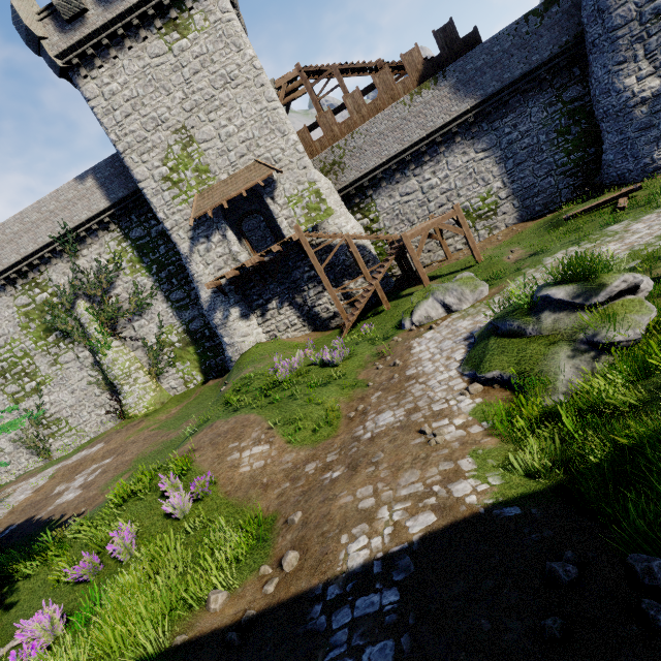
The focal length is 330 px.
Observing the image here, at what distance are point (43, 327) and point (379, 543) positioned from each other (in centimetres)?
2978

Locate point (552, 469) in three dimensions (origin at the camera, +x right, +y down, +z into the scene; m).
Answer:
(3.27, 2.05, 4.87)

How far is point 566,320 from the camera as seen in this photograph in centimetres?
709

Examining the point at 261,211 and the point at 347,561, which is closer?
the point at 347,561

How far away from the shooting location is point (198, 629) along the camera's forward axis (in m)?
4.40

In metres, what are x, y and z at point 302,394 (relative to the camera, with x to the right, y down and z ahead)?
(-1.01, 2.25, 11.72)

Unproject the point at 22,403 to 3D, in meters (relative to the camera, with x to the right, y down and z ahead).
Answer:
(-23.93, 5.65, 25.66)

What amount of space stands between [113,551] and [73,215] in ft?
76.3

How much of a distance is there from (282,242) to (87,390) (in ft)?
64.8

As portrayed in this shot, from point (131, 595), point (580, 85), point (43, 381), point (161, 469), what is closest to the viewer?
point (131, 595)

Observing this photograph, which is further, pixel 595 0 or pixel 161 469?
pixel 595 0

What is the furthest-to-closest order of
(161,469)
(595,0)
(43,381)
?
(43,381) → (595,0) → (161,469)

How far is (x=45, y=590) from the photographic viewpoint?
790cm

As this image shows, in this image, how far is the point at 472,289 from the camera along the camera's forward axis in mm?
13367

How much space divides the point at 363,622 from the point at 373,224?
2216 cm

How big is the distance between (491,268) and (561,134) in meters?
10.5

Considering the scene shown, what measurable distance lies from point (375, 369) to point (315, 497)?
20.3ft

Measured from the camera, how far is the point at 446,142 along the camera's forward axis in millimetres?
20469

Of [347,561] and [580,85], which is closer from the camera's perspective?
[347,561]

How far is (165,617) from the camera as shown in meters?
4.79

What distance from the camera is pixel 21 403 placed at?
2566 cm

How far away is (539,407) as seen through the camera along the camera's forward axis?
5.96 m

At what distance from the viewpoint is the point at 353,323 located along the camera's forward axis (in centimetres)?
1977
